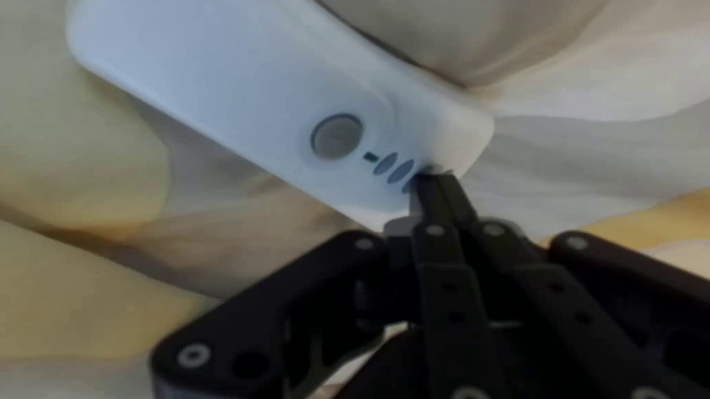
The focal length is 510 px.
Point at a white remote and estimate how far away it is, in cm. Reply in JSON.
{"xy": [226, 56], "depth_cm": 11.3}
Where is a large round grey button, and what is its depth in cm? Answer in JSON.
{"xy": [337, 137], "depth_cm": 13.3}
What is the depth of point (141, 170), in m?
0.140
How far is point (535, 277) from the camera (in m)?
0.100
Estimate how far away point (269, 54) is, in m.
0.115
